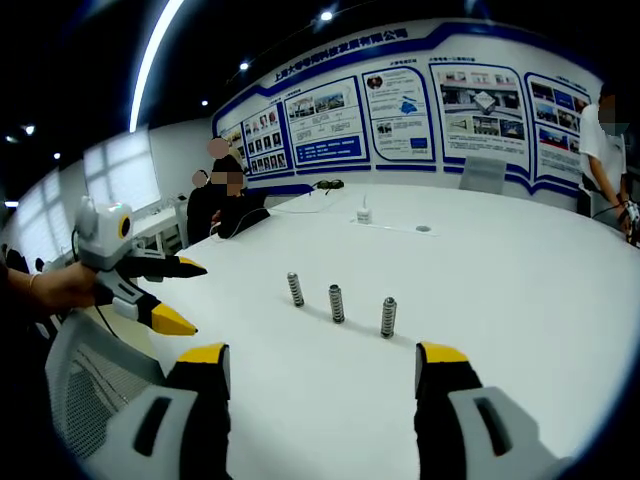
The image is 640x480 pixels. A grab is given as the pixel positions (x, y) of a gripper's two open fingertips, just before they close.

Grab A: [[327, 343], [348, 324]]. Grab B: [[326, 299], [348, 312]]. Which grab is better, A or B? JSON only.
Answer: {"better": "B", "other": "misses"}

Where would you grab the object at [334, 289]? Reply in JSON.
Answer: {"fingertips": [[324, 305], [350, 305]]}

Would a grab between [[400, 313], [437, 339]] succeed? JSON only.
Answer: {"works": false, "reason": "finger_hits_object"}

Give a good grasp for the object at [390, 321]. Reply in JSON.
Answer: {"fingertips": [[372, 307], [409, 330]]}

